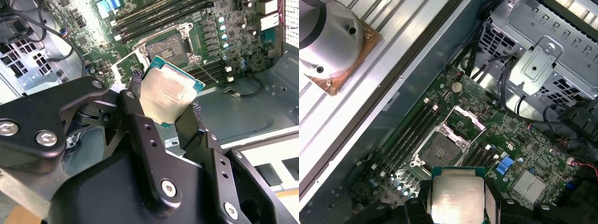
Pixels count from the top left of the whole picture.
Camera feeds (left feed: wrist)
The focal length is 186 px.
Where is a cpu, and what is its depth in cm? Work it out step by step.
Position in the image: (172, 86)
Edge pixels: (142, 80), (187, 107)
Span in pixels = sqrt((187 - 142)^2 + (107 - 80)^2) = 52 px
True span: about 4.1 cm
Distance = focal length * true span / span in pixels = 186 * 4.1 / 52 = 14.7 cm
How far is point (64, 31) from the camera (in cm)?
28.4
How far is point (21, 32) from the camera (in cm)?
23.9
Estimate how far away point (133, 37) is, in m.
0.294
